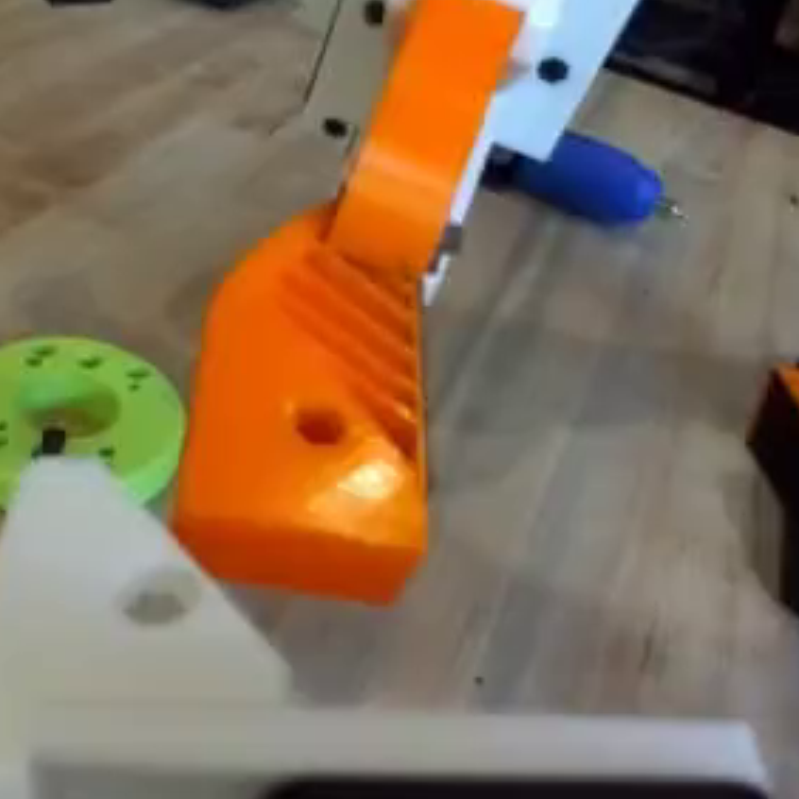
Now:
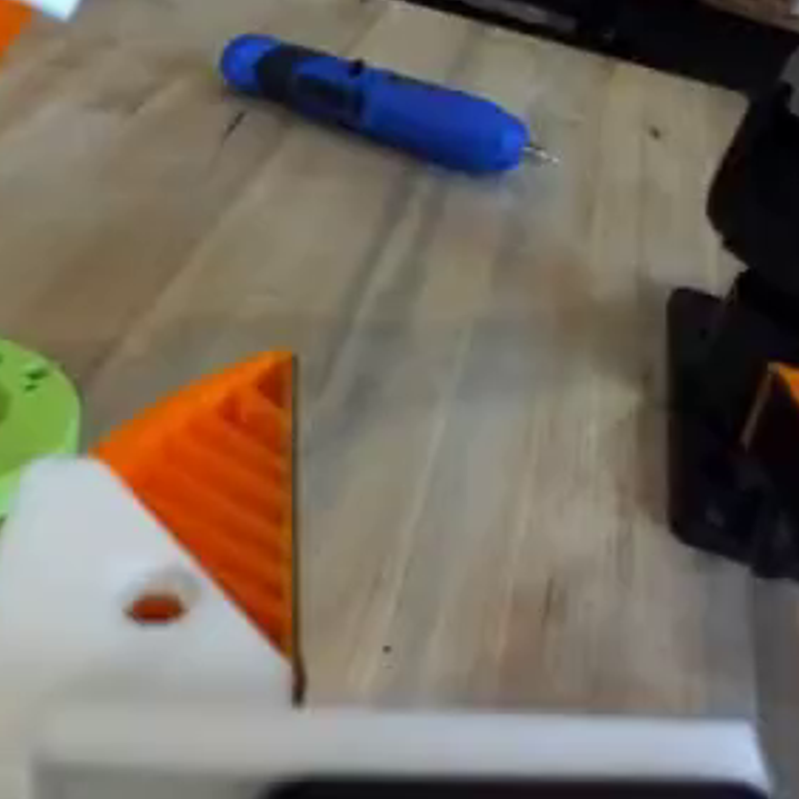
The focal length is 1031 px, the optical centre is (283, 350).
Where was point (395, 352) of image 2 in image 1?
[509, 390]
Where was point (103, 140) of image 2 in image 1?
[239, 158]
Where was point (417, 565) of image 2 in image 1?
[516, 601]
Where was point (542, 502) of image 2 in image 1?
[647, 556]
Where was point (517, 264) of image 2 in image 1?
[639, 317]
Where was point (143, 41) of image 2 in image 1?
[285, 66]
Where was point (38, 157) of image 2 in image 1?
[177, 169]
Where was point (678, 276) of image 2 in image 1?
out of view
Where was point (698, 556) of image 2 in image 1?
out of view
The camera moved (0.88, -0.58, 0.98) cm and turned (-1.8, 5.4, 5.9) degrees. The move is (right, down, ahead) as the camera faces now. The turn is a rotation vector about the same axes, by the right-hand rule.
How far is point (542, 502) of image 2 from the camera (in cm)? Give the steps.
Same point in image 1: (647, 556)
Lens distortion: small
With the camera's turn undone = (647, 556) rotated by (1.8, -5.4, -5.9) degrees = (556, 485)
Shift in y = 485 - 502 = -17 px
Pixels from centre = 485 - 350 = 135 px
Depth = (focal length * move down - pixels from centre * move ahead) / shift = (1031 * (-0.58) - 135 * 0.98) / (-17) = (-597.98 - 132.3) / (-17) = -730.28 / (-17) = 43.0 cm
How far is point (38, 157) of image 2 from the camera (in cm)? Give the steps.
Same point in image 1: (177, 169)
Lens distortion: small
With the camera's turn undone = (177, 169) rotated by (1.8, -5.4, -5.9) degrees = (57, 150)
Shift in x = 57 - 38 = 19 px
Pixels from centre = 57 - 283 = -226 px
Depth = (focal length * move right - pixels from centre * move ahead) / shift = (1031 * 0.88 - (-226) * 0.98) / 19 = (907.28 - (-221.48)) / 19 = 1128.76 / 19 = 59.4 cm
